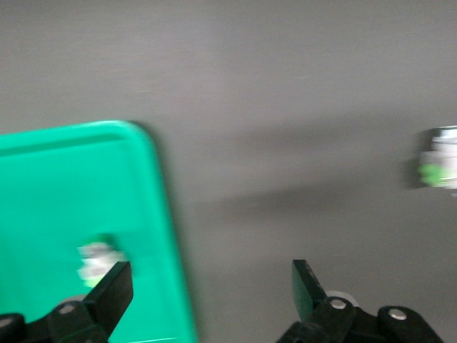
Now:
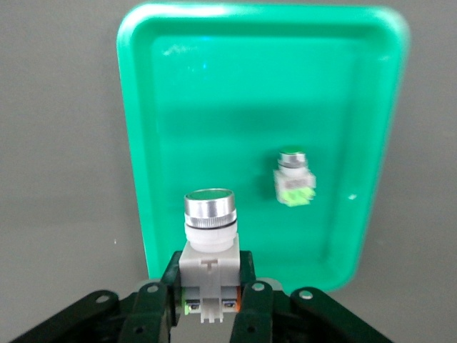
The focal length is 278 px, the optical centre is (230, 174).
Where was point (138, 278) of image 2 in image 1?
out of view
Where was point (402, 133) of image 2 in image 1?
[201, 209]
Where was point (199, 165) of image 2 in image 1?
[26, 259]
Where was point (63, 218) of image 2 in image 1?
out of view
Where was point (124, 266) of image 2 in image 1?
out of view
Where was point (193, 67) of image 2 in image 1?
out of view
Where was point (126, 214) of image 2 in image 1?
out of view
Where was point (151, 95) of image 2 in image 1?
out of view
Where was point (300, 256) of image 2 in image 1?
[150, 331]
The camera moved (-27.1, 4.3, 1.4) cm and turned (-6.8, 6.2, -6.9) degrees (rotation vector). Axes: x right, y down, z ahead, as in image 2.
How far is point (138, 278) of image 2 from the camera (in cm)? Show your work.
Match in image 1: out of view, so can't triangulate
Depth ≈ 37.2 cm
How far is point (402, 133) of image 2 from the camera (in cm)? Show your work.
Match in image 1: (201, 209)
Lens distortion: small
Without the rotation = (201, 209) rotated by (6.8, -6.2, 6.9) degrees = (168, 171)
Parallax in x = 168 − 402 = -234 px
Pixels from centre = 168 − 230 = -62 px
Depth = (focal length × move right − pixels from centre × move ahead) / parallax = (278 × (-27.1) − (-62) × 1.4) / (-234) = (-7533.8 − (-86.8)) / (-234) = -7447 / (-234) = 31.8 cm
